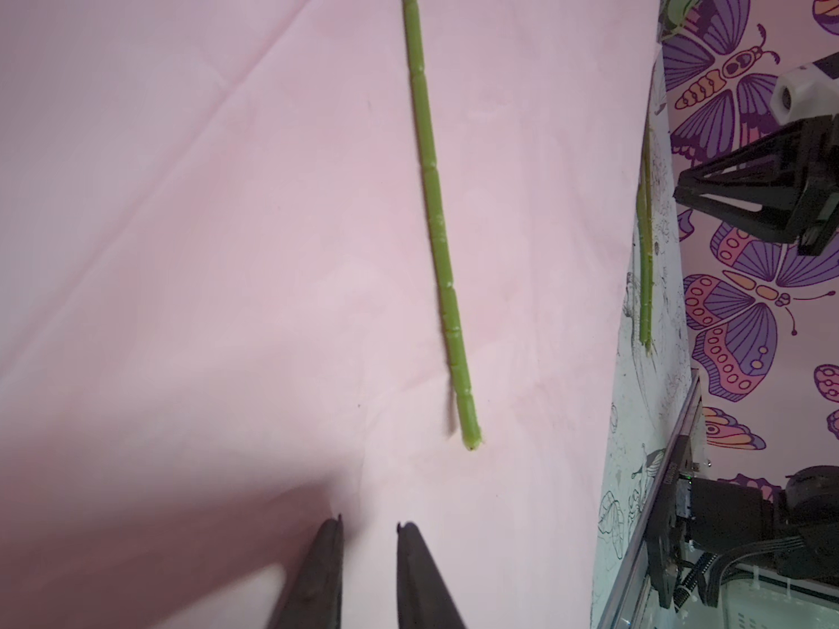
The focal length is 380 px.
Q: Sideways and up-down adjustment to point the claw at the stem seen at <438, 233>? In centimeters, please. Reply in plain English.
A: Move 2.5cm to the right and 5.8cm up.
Q: For this image, determine the depth of the stem seen at <438, 233>. In centimeters, please. Reply in plain English.
A: Depth: 12.4cm.
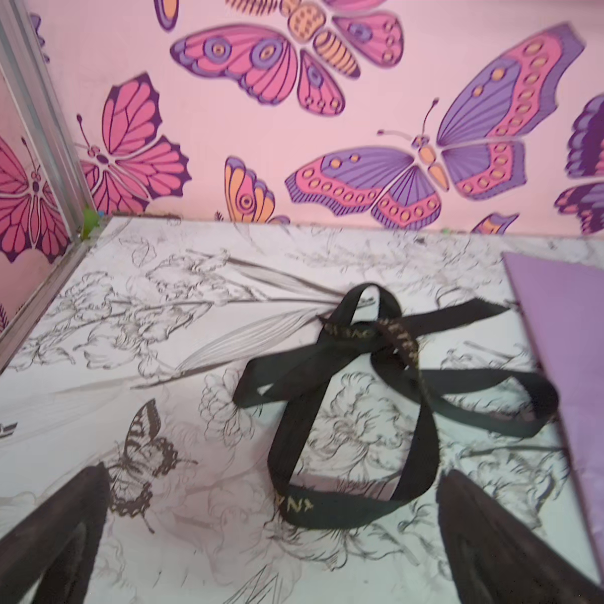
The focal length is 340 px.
Q: For this image, determine the depth of the long black ribbon seen at <300, 426>. In centimeters, please. Reply in plain English.
A: Depth: 26.0cm.
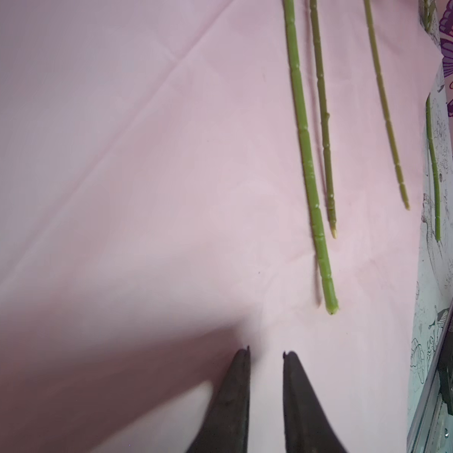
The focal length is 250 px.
Q: For this image, determine the depth of the green stems seen at <302, 129>. In centimeters, please. Reply in plain English.
A: Depth: 12.8cm.
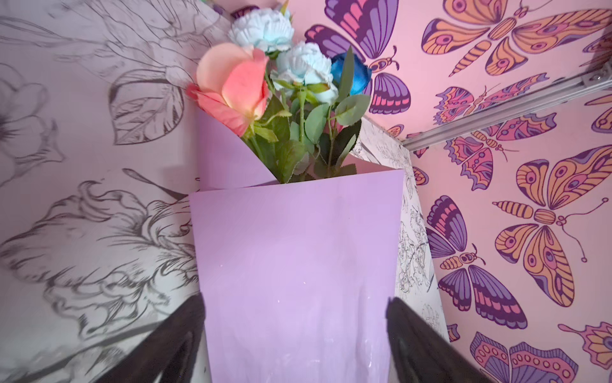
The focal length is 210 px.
Q: For this image, determine the depth of the lilac paper seen at <298, 248>. In centimeters, please. Reply in plain English.
A: Depth: 18.1cm.
